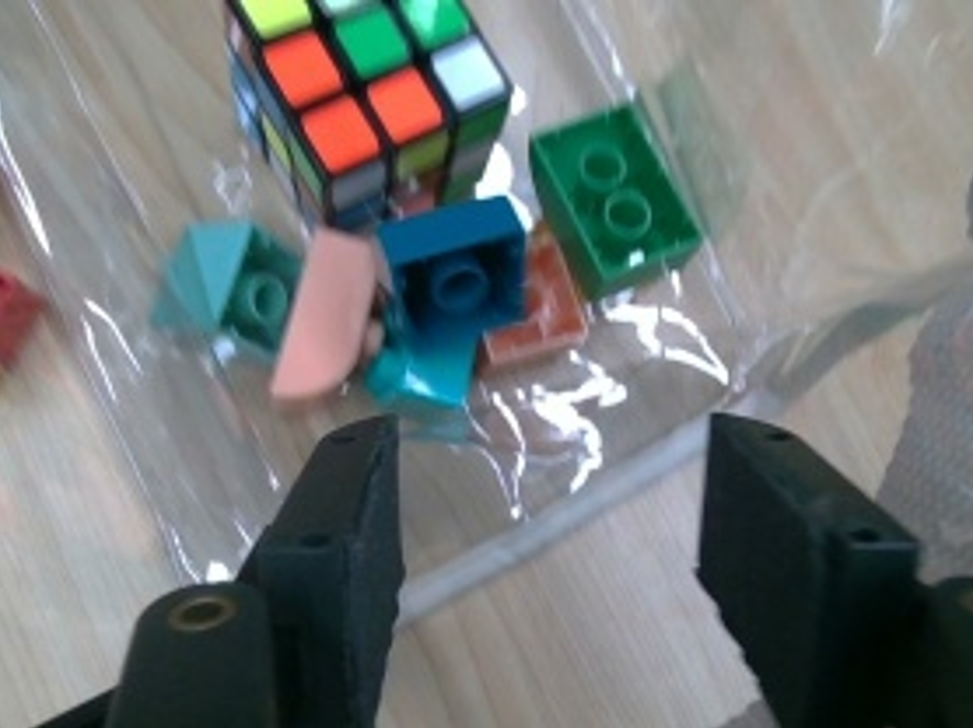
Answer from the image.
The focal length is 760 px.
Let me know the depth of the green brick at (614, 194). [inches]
Its depth is about 8.3 inches.
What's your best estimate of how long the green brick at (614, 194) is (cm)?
Estimated 5.0 centimeters.
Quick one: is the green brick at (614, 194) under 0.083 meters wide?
Yes
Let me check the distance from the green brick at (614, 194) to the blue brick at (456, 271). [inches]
Estimated: 2.0 inches.
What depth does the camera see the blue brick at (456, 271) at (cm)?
It's 19.8 centimeters away.
